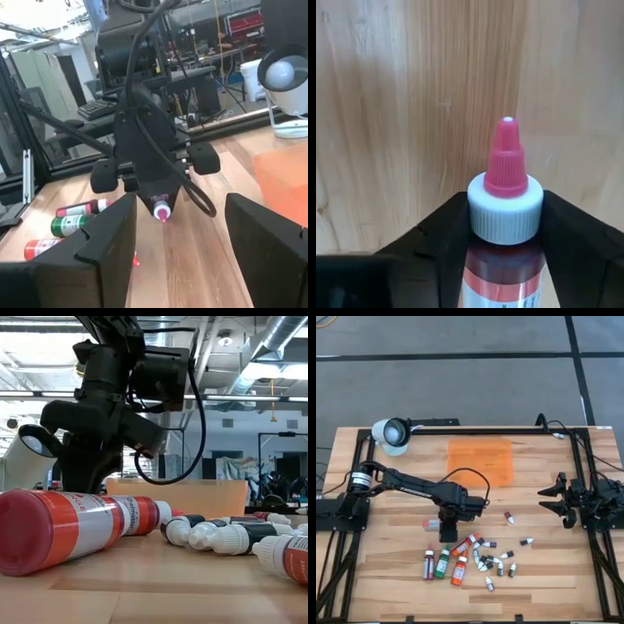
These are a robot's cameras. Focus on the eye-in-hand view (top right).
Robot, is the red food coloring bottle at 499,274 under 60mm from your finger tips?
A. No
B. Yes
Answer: B. Yes
